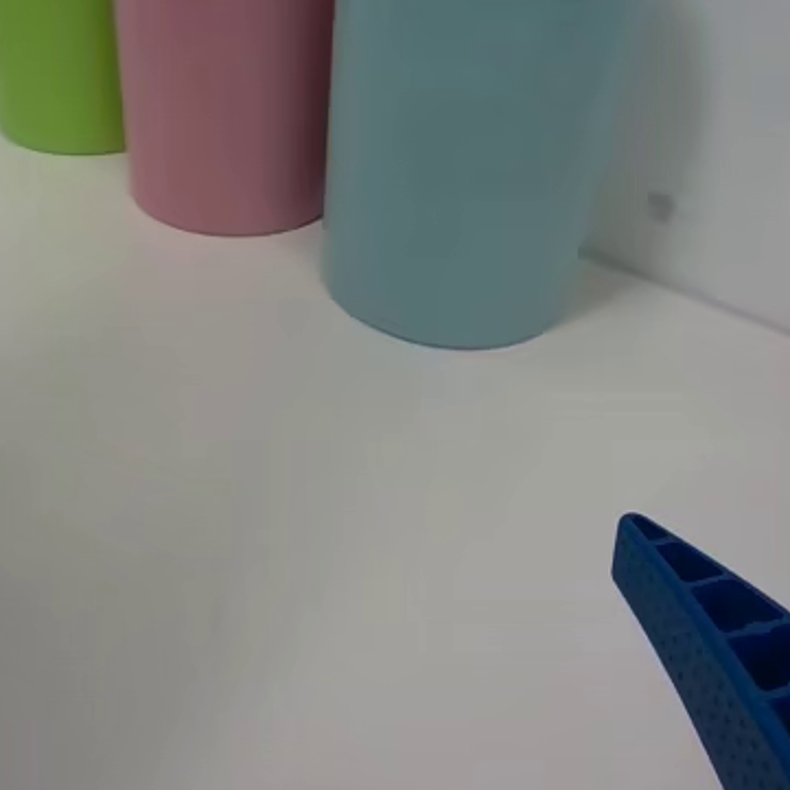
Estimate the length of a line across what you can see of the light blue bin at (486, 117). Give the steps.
Physical span ≈ 14.5 cm
Opposite edges: (331, 102), (618, 114)
Apparent span = √((618 − 331)² + (114 − 102)²) = 287 px
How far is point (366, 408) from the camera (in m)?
0.43
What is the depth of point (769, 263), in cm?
50.0
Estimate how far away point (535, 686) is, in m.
0.31
